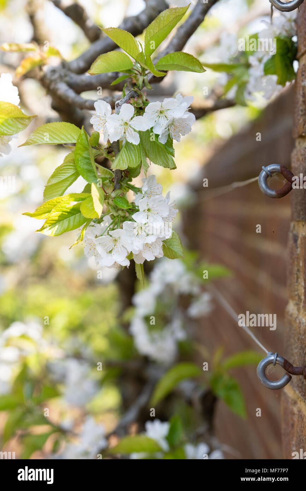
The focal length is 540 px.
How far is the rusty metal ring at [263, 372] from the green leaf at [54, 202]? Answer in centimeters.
25.3
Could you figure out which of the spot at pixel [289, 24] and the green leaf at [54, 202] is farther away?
spot at pixel [289, 24]
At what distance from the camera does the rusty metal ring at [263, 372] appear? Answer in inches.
20.4
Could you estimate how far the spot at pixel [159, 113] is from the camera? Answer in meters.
0.482
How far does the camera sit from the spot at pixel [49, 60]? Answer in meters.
0.652
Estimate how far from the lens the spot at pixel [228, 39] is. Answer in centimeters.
74.7
